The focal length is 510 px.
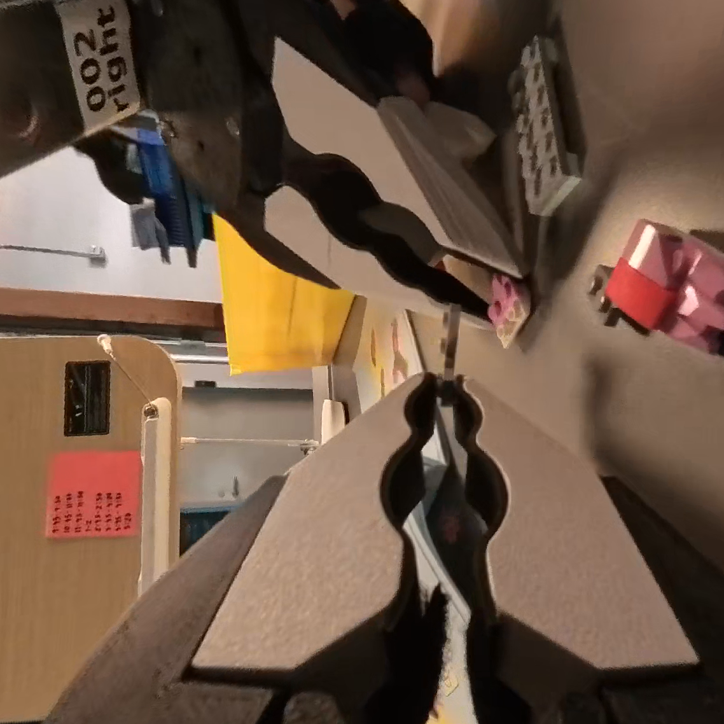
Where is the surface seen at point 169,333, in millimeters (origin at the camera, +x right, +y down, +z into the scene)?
(-1015, -119, 3118)

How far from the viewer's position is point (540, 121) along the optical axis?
5.73 inches

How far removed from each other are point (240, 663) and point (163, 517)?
460 millimetres

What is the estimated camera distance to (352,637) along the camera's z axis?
6.4 cm

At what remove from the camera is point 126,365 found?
53.3 cm

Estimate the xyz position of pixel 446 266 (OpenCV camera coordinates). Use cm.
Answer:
(4.0, -4.0, 23.3)

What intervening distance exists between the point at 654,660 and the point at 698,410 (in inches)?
2.11

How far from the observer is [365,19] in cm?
21.2

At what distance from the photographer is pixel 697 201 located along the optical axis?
3.78 inches

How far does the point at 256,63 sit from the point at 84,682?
184mm

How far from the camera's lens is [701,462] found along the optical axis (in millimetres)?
88

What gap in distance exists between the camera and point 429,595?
0.185 meters

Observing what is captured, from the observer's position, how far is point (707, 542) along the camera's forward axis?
84 mm

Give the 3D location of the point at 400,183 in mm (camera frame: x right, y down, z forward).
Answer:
(14, -52, 165)

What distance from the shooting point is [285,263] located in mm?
222
